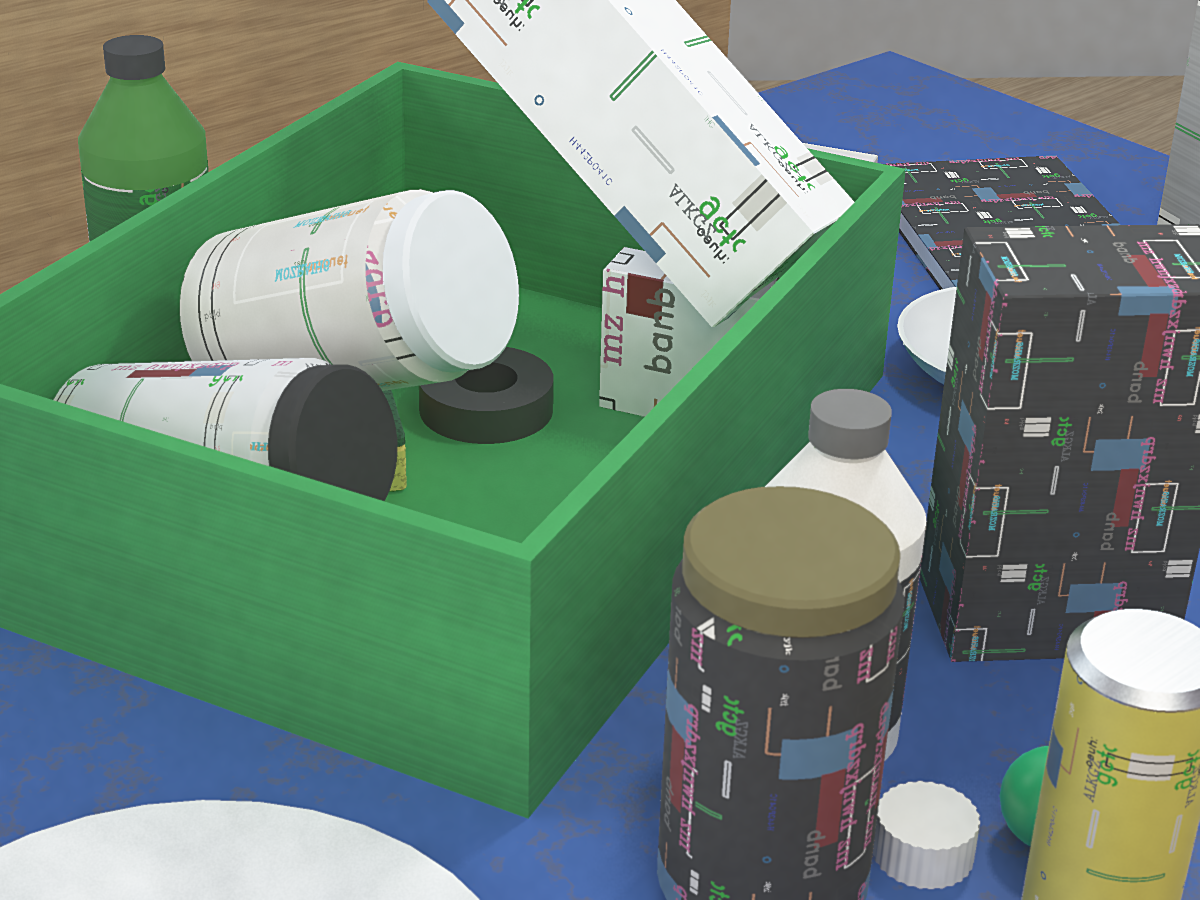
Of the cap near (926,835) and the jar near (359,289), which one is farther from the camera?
the jar
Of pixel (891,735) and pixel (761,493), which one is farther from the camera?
pixel (891,735)
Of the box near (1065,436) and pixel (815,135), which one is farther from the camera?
pixel (815,135)
